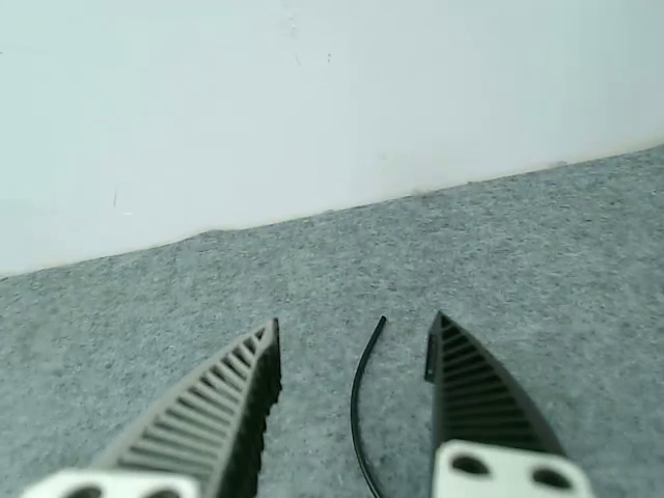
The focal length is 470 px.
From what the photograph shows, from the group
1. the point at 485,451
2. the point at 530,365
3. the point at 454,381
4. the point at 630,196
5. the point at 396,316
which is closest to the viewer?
the point at 485,451

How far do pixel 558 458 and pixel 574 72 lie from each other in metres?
0.360

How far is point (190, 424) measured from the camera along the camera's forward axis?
3.45 inches

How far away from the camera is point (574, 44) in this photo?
13.56 inches

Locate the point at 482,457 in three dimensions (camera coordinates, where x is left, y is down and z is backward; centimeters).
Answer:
(-2.4, 3.3, -7.5)

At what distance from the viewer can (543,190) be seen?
0.381m

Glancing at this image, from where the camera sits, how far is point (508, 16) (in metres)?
0.329

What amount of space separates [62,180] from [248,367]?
0.342m

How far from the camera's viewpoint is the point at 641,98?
375 mm

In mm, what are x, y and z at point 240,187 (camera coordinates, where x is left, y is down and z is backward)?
(75, -53, -392)

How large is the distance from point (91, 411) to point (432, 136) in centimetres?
31.3

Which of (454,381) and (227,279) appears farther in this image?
(227,279)

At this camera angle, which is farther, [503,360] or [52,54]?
[52,54]

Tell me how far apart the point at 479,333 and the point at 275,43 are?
0.780 feet

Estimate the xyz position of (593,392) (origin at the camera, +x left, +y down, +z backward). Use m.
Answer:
(-0.138, 0.075, -0.245)

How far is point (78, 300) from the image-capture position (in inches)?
14.94

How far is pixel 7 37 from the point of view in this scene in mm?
308

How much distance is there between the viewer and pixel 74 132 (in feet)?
1.153

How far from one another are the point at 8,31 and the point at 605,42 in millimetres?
417

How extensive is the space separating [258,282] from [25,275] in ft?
0.741

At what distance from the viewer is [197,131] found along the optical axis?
36.0 cm

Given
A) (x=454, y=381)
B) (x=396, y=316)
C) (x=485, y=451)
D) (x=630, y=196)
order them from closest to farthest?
(x=485, y=451), (x=454, y=381), (x=396, y=316), (x=630, y=196)

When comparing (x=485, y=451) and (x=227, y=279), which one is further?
(x=227, y=279)
